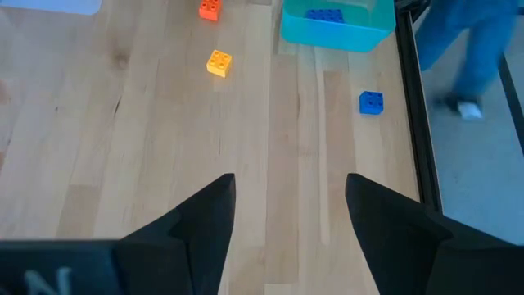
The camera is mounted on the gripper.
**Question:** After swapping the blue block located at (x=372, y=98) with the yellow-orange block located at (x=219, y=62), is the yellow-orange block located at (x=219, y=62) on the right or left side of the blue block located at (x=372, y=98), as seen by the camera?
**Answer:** Right.

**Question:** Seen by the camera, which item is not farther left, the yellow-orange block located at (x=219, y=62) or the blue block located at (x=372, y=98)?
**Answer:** The blue block.

